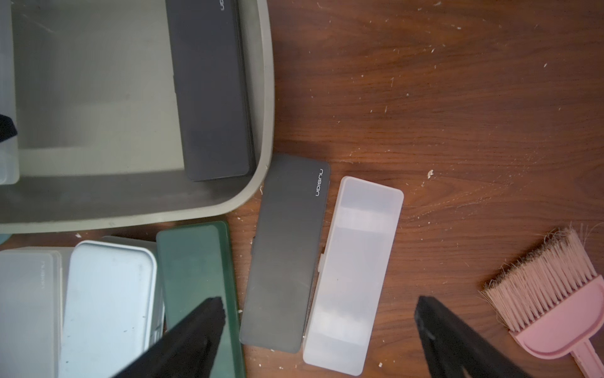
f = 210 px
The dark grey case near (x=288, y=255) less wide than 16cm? Yes
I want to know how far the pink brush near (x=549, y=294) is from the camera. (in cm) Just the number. 24.7
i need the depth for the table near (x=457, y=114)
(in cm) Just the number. 25.8
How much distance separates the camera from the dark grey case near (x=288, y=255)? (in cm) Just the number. 22.9
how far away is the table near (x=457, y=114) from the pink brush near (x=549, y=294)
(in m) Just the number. 0.224
